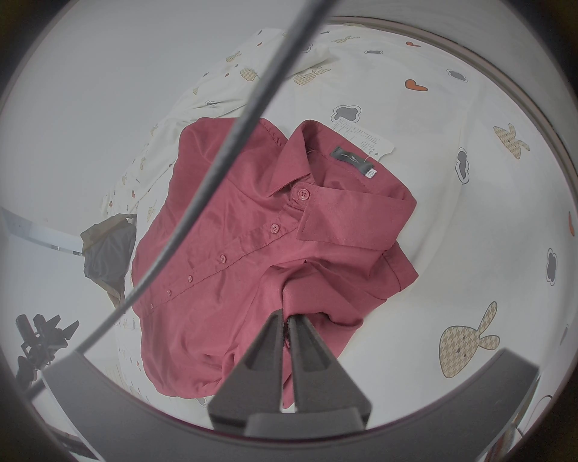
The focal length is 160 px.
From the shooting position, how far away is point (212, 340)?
0.588 feet

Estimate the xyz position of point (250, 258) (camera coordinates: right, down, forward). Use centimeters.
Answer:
(-4.8, 3.4, 18.9)

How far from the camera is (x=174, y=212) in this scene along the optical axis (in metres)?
0.303

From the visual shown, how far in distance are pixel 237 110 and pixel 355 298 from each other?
0.459 meters

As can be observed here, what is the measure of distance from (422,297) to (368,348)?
0.070 metres

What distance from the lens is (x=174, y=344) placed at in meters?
0.208

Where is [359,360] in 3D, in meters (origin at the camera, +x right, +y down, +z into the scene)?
(0.069, 0.126, 0.116)

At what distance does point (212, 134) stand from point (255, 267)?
0.192 metres

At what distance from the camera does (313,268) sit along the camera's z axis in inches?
4.89

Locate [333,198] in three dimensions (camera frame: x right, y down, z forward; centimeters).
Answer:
(3.8, -2.7, 12.6)

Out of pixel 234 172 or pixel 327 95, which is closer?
pixel 234 172

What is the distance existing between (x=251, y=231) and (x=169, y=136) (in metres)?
0.514

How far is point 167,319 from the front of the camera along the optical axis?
24.8cm

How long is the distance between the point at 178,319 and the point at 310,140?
36.7cm

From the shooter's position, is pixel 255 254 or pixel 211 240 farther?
pixel 211 240

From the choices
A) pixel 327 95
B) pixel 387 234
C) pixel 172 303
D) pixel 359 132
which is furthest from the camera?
pixel 172 303

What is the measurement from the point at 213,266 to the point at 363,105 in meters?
0.330

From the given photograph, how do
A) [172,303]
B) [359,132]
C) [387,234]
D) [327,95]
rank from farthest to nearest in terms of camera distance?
[172,303] > [327,95] > [359,132] > [387,234]

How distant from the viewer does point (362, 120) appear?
0.175 meters

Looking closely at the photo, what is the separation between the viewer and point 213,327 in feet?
0.612

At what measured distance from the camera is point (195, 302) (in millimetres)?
217

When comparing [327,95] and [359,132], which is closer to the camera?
[359,132]

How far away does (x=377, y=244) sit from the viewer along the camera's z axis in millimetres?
114
